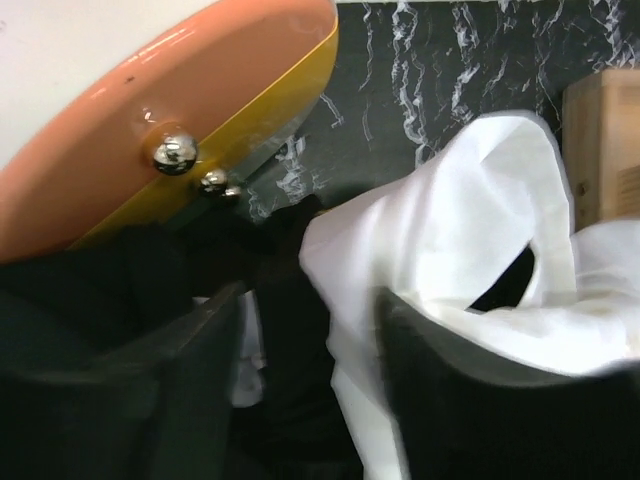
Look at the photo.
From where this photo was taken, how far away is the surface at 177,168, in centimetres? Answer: 17.3 centimetres, roughly.
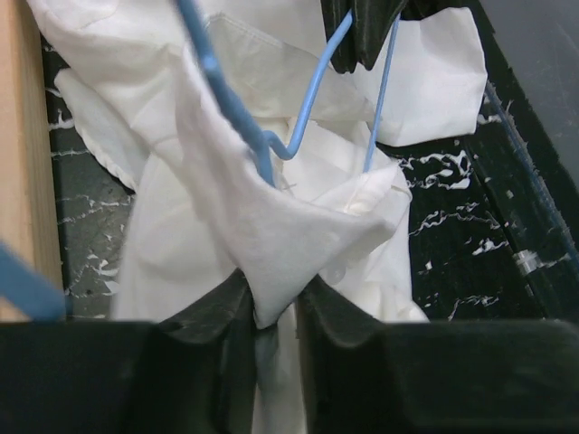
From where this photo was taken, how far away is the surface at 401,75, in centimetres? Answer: 34.6 centimetres, roughly.
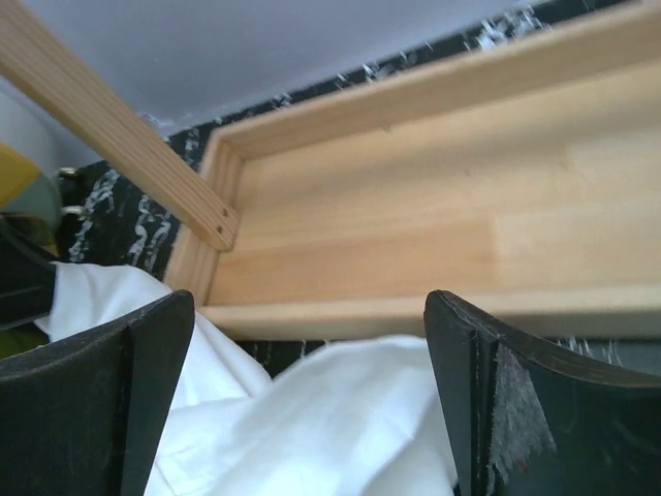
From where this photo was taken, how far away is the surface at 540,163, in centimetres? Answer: 32.4 centimetres, roughly.
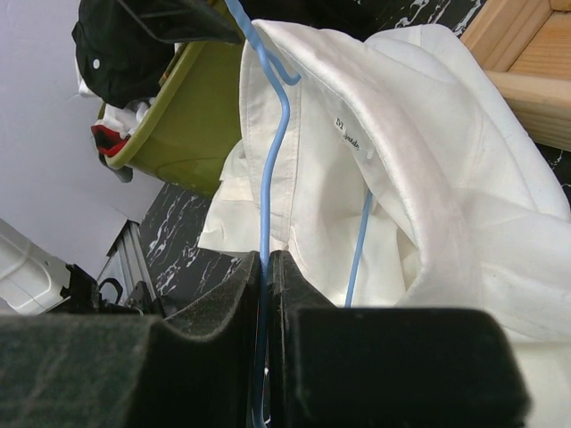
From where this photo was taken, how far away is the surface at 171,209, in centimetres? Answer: 63.9 centimetres, roughly.
